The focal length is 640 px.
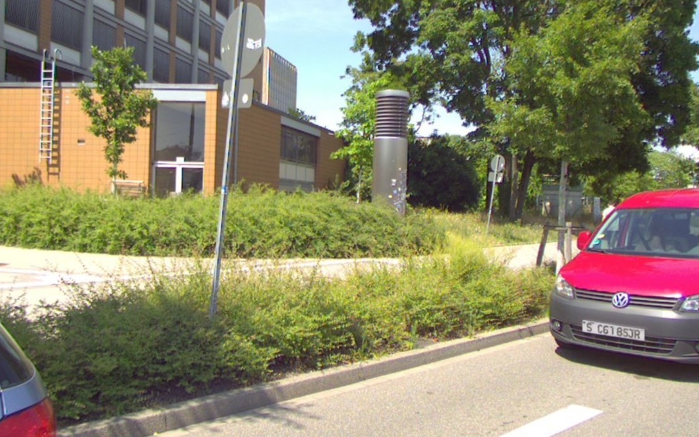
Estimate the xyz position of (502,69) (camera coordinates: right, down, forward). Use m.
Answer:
(2.49, -2.38, 11.07)

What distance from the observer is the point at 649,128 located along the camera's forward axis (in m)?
33.4

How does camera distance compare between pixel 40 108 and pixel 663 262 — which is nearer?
pixel 663 262

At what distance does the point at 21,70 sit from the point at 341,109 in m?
18.7

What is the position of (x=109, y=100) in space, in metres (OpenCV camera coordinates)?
(-6.28, -2.97, 15.99)

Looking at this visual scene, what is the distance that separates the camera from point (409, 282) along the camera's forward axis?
7.67 m

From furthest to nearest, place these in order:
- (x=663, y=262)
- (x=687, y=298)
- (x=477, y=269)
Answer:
1. (x=477, y=269)
2. (x=663, y=262)
3. (x=687, y=298)

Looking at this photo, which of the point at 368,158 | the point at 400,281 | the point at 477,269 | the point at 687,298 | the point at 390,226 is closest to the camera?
the point at 687,298

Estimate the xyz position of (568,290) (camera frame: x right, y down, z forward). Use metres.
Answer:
(2.26, 0.73, 7.18)

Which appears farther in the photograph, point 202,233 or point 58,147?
point 58,147

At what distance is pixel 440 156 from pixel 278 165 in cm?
1635

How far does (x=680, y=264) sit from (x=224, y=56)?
4660 mm

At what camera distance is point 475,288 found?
27.4 ft

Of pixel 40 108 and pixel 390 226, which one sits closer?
pixel 390 226

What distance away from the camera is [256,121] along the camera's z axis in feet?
83.0

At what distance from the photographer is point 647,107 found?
33.2 metres

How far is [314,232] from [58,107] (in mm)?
13008

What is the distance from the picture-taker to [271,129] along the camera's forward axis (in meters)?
26.9

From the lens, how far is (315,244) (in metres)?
15.0

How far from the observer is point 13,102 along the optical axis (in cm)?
2250

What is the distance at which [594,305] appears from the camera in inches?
261

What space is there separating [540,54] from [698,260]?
17.0 feet

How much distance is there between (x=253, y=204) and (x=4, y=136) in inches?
522
